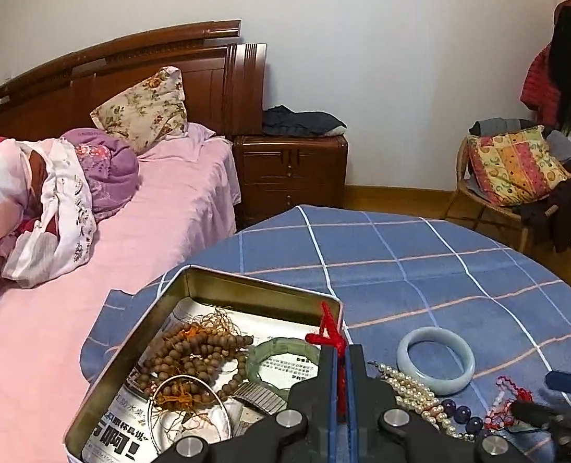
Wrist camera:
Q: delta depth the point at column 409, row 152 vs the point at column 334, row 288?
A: Approximately 157.0 cm
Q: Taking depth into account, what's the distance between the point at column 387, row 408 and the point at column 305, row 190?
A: Approximately 149.9 cm
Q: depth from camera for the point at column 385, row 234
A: Approximately 42.6 cm
